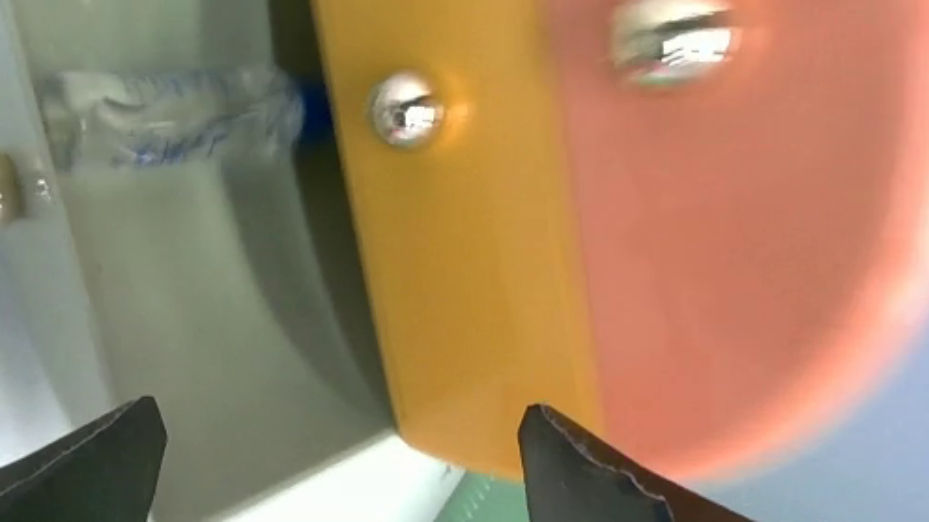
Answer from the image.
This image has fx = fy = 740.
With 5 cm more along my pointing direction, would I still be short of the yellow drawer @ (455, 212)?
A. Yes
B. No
A. Yes
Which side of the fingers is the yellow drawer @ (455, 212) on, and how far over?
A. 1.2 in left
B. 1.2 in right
B. 1.2 in right
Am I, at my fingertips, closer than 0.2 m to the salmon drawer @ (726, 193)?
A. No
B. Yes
B. Yes
